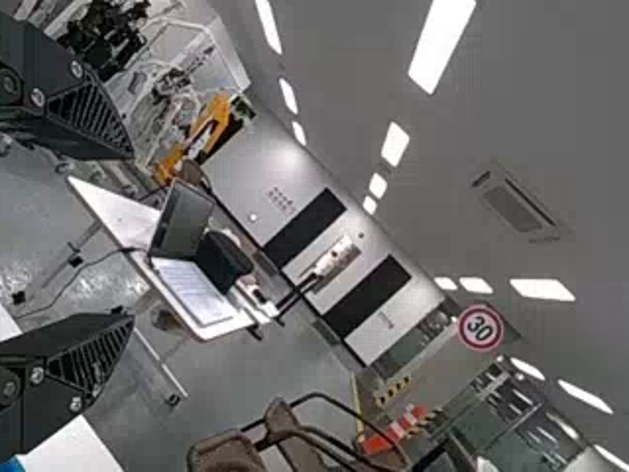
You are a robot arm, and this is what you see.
Q1. What's the actual width across the round white sign, in m?
A1. It measures about 0.45 m.

Q2. How far does the round white sign lie from the point of view of this shot, in m?
A2. It's about 4.49 m away.

